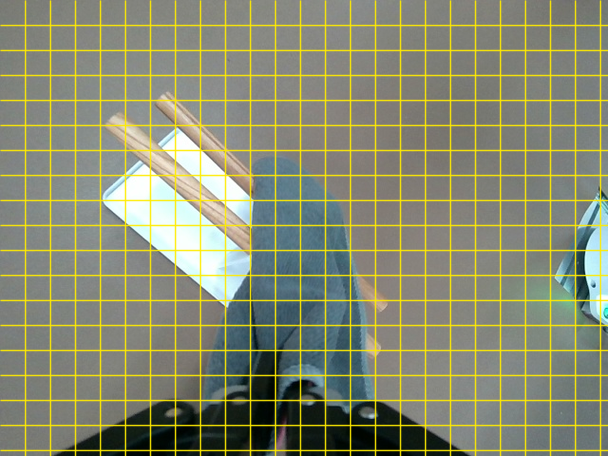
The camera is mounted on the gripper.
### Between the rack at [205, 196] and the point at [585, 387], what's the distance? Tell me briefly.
approx 61.8 centimeters

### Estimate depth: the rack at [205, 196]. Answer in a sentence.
It's roughly 23.5 centimeters from the lens.

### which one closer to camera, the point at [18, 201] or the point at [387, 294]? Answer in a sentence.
The point at [18, 201] is nearer the lens.

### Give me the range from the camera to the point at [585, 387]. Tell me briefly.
Maybe 53.9 centimeters.

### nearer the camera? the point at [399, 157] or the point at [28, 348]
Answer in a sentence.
The point at [28, 348] is closer to the camera.

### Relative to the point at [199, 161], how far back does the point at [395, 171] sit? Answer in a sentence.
It's 8.8 centimeters deeper.

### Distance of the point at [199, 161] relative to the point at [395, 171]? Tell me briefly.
Around 23.3 centimeters.

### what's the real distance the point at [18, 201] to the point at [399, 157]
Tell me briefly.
About 39.3 centimeters apart.

